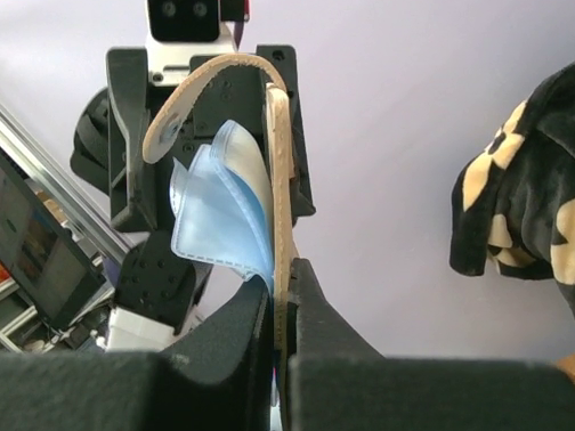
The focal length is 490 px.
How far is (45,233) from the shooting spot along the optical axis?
0.630m

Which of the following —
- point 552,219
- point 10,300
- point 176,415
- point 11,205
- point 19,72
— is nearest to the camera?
point 176,415

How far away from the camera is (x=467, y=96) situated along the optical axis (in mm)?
594

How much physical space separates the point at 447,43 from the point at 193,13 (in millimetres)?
393

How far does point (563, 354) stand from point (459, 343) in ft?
0.471

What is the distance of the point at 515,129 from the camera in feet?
1.622

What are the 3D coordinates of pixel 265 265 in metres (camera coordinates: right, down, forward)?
(-0.006, 0.013, 0.129)

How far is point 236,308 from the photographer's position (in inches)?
4.08

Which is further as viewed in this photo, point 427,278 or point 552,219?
point 427,278

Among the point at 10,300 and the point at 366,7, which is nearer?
the point at 366,7

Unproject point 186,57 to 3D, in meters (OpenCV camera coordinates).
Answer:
(-0.059, -0.093, 0.288)

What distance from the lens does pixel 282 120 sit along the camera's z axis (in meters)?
0.132

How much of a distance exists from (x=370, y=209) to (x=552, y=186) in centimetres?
24.6

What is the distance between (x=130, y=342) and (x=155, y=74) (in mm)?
207

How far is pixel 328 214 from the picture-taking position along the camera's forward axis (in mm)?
684

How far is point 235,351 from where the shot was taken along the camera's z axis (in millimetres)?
81

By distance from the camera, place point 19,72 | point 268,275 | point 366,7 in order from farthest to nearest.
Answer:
point 19,72 → point 366,7 → point 268,275

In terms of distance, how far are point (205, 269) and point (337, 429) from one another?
36.1 cm

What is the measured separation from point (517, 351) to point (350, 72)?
46.1 centimetres

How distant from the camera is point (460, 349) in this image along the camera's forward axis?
71.4cm

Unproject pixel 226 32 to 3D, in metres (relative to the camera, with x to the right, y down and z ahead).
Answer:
(-0.037, -0.113, 0.303)

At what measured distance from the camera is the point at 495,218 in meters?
0.538

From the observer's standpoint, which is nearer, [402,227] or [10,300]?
[402,227]
